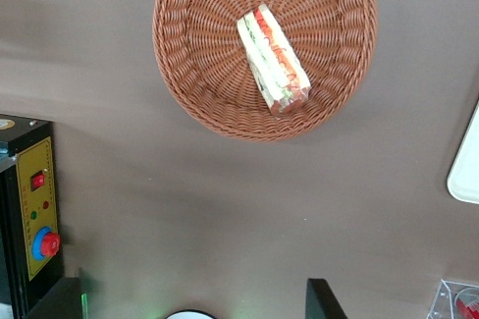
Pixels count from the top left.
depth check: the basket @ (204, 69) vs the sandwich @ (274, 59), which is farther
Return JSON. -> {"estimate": "basket"}
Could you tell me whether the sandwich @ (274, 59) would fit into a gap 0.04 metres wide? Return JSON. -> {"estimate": false}
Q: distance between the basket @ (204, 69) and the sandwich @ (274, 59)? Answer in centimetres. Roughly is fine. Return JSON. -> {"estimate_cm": 13}
